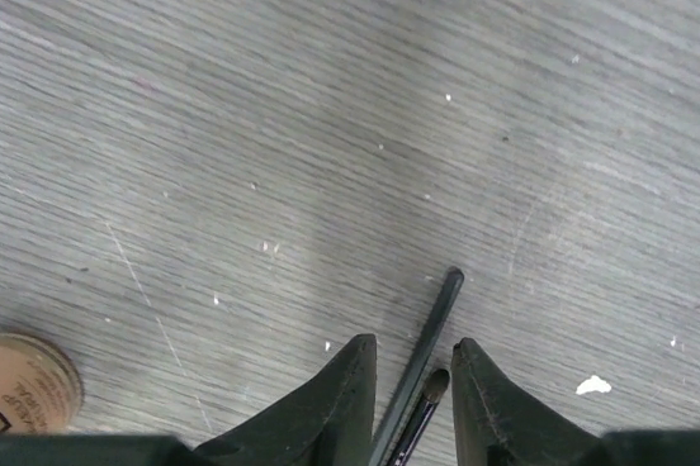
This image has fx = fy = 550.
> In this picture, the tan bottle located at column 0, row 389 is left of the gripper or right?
left
